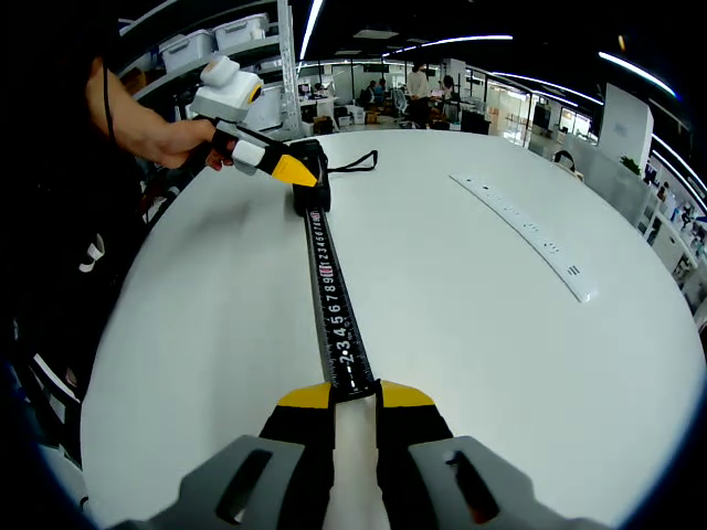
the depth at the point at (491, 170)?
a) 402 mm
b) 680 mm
a)
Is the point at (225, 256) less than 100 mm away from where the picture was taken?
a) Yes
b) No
b)
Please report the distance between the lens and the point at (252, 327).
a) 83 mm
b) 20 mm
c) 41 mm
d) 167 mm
d)
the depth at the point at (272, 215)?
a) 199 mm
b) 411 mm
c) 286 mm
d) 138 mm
c)
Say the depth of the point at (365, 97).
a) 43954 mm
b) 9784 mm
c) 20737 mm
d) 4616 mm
d)
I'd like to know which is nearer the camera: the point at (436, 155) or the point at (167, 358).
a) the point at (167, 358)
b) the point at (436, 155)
a)
